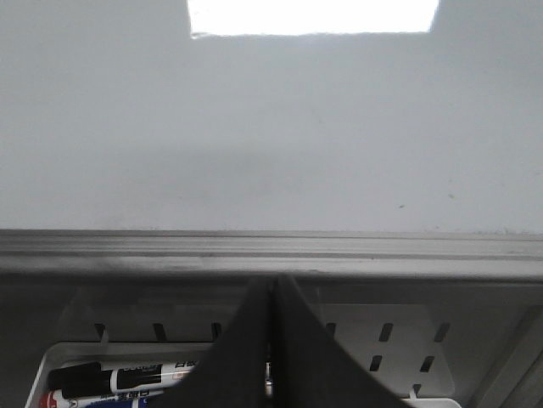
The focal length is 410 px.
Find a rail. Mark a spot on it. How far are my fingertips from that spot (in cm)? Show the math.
Where the fingertips would meet: at (277, 308), depth ≈ 11.7 cm
Rail: at (271, 246), depth ≈ 19.5 cm
Ahead = object depth − fingertip depth = 19.5 − 11.7 = 7.8 cm
Right of the fingertips ≈ -0.2 cm
Down from the fingertips ≈ -0.7 cm
Total distance = √(ahead² + right² + down²) = √(7.8² + (-0.2)² + (-0.7)²) = 7.8 cm
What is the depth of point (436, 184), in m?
0.20
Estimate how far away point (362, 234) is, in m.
0.20
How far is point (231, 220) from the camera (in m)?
0.20
